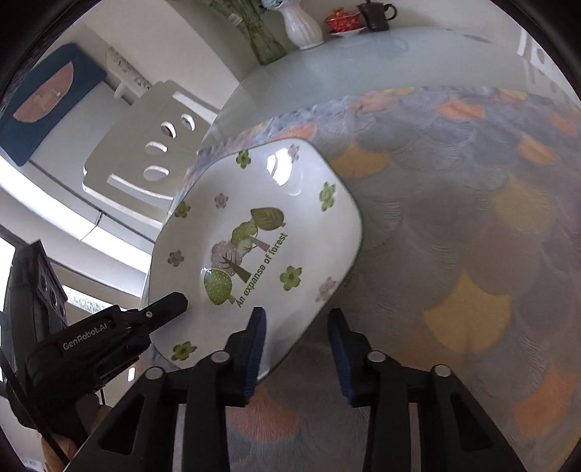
camera to point (115, 183) distance pls
Report lengths in inches.
Answer:
11
camera to point (245, 85) distance pls
Report lengths in inches.
Answer:
17
camera to point (334, 341) distance pls
Report lengths in inches.
Answer:
4
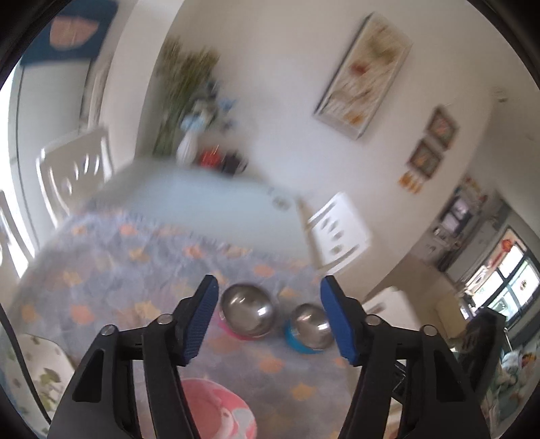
camera to point (300, 76) distance pls
Report lengths in inches.
Answer:
29
camera to point (406, 86) distance pls
Report lengths in inches.
Answer:
28
camera to point (198, 386) distance pls
Report lengths in inches.
Answer:
9
